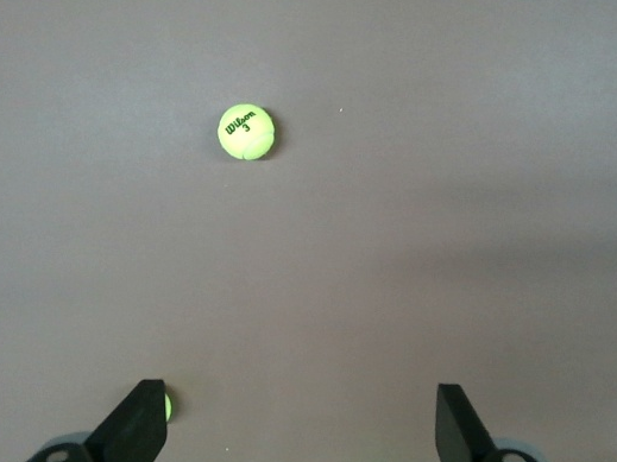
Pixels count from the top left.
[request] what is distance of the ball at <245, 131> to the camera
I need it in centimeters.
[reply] Roughly 55.4 centimeters.
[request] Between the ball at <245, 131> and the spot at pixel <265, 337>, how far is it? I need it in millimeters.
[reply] Roughly 298 millimeters.
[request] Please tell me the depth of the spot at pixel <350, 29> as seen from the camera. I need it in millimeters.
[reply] Roughly 585 millimeters.
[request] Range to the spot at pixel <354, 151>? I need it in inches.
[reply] Roughly 24.1 inches.
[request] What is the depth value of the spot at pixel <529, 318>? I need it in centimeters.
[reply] Roughly 64.1 centimeters.
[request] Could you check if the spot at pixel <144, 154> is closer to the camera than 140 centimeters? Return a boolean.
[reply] True
